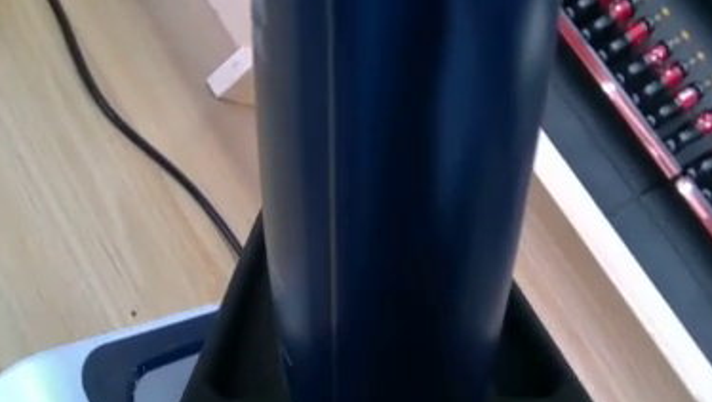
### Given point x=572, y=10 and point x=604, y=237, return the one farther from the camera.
Point x=572, y=10.

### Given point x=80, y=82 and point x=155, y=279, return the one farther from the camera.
Point x=80, y=82.

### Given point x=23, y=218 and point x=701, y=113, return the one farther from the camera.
Point x=701, y=113.

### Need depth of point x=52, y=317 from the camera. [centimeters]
21.9 centimeters.

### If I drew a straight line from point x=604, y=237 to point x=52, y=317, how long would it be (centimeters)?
32.4 centimeters.

